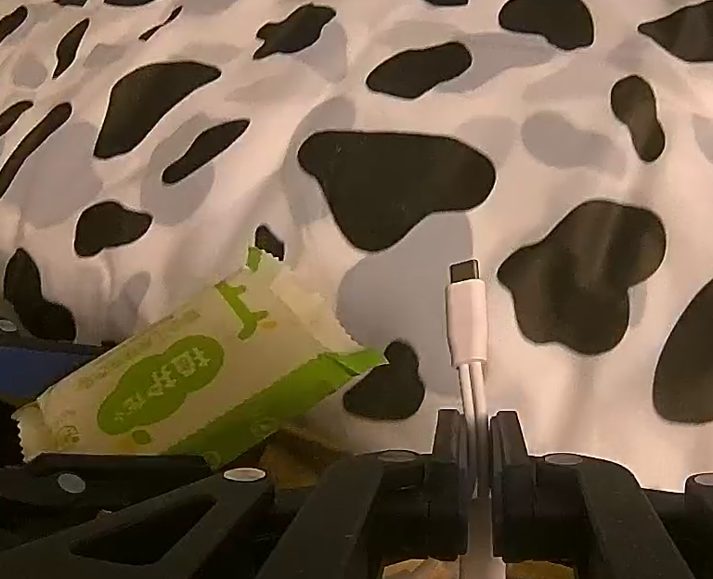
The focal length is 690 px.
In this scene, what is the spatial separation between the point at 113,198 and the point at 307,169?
0.124 m

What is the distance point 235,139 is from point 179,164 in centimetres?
3.6

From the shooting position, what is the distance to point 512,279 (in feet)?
0.966

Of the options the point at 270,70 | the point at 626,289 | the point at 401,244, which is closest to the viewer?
the point at 626,289

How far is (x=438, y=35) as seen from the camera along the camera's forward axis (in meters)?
0.408

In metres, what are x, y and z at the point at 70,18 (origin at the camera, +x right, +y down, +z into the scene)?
(-0.263, -0.233, 0.550)

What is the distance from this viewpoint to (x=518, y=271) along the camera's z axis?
295 millimetres

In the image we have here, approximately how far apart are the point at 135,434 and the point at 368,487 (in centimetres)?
11.6

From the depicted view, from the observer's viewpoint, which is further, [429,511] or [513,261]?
[513,261]

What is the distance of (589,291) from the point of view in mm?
279

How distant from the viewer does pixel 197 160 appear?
385 millimetres

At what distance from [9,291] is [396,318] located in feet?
0.943

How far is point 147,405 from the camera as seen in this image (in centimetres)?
19.3

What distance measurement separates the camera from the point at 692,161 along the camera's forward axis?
0.298 m

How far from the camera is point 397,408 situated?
0.993 feet

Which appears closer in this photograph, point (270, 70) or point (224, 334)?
point (224, 334)

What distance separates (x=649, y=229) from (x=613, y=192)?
2.7cm

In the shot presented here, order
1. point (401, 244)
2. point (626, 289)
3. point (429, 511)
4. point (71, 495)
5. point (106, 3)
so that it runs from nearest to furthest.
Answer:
1. point (429, 511)
2. point (71, 495)
3. point (626, 289)
4. point (401, 244)
5. point (106, 3)

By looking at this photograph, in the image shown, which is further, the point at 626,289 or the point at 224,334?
the point at 626,289

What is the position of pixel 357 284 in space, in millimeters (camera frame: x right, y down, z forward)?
(1, -2, 324)

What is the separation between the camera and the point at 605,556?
68 mm

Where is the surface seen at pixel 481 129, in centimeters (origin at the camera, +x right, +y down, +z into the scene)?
(6.4, -8.3, 35.0)

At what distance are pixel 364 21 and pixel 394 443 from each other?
0.899ft
